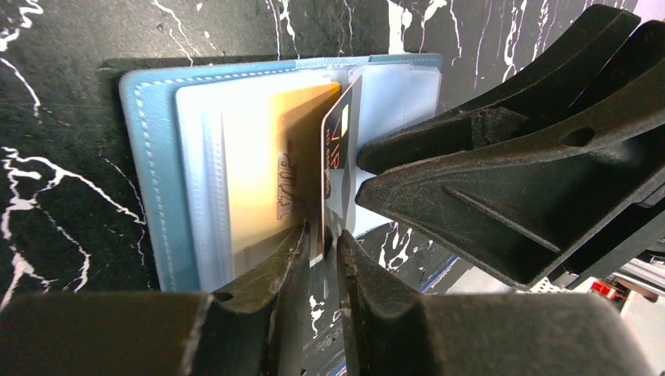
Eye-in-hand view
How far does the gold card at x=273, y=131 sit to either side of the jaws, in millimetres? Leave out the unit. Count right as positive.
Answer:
-17
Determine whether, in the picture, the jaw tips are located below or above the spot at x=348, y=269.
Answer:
above
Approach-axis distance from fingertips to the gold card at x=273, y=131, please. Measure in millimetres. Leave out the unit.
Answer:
14
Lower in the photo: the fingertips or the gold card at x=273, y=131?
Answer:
the fingertips
